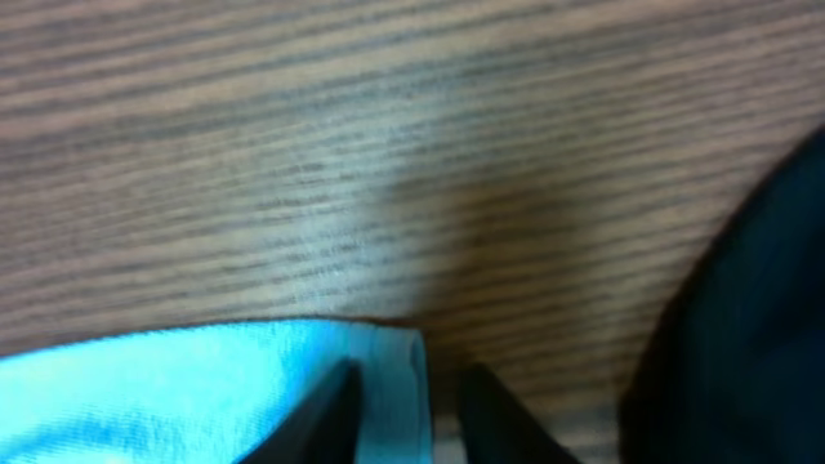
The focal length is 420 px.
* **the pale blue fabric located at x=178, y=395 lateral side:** left
